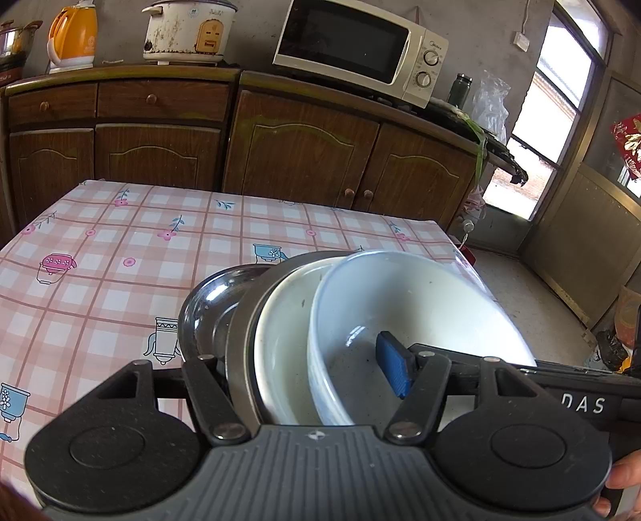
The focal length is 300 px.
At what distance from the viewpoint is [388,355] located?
13.1 centimetres

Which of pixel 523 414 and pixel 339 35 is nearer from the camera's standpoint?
pixel 523 414

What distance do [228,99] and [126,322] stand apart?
1.807 ft

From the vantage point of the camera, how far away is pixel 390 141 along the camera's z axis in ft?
2.348

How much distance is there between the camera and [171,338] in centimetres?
29.6

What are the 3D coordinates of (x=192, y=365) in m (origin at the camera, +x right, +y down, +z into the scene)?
(-0.042, 0.031, 0.090)

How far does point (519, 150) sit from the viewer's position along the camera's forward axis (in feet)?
4.850

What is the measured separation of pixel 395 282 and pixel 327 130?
0.633 metres

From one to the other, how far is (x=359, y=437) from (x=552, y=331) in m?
1.919

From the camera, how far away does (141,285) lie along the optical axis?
0.337 m

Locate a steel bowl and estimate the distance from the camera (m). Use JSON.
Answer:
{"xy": [212, 305], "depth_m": 0.330}

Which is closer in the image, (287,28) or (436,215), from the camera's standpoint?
(287,28)

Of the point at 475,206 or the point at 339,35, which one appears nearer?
the point at 339,35

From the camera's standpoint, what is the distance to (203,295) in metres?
0.325

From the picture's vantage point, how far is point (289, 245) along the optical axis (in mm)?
492

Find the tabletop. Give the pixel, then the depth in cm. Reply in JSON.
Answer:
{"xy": [100, 281], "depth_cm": 31.5}

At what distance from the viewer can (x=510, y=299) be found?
1.473 m

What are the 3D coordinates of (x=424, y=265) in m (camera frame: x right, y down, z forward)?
(0.058, -0.004, 0.156)

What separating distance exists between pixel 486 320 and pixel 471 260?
1.241 m
